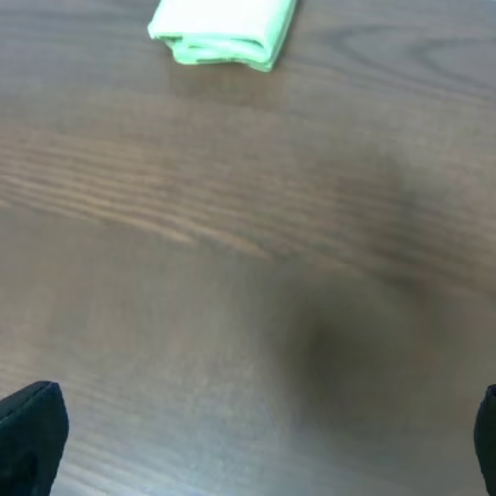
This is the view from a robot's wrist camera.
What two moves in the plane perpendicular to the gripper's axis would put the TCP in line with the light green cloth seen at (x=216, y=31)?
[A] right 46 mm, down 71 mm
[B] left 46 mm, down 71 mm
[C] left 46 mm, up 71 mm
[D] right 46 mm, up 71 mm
C

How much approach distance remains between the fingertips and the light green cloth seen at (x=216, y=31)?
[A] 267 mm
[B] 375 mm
B

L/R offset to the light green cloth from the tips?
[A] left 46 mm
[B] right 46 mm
A

